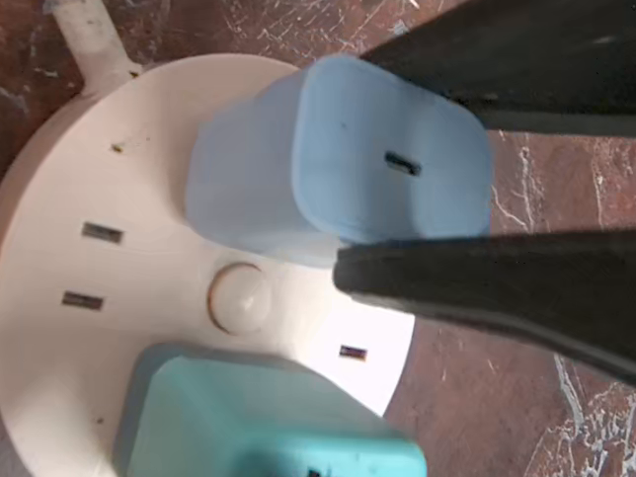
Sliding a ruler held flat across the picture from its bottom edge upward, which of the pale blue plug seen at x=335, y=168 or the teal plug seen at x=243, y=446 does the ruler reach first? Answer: The teal plug.
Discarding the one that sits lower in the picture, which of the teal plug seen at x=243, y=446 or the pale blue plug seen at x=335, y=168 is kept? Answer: The pale blue plug.
